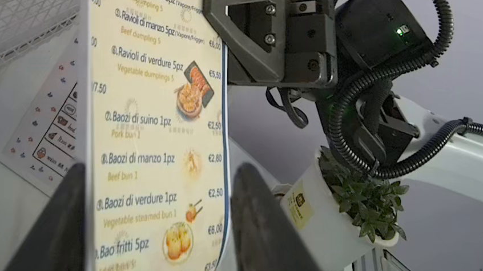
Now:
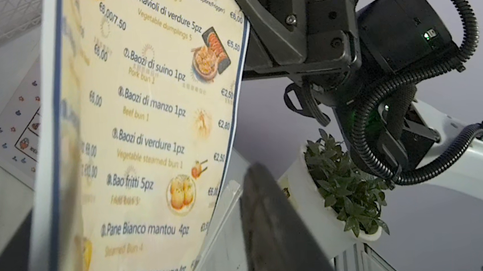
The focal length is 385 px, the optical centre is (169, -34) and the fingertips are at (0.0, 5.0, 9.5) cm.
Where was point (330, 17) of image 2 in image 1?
[309, 35]
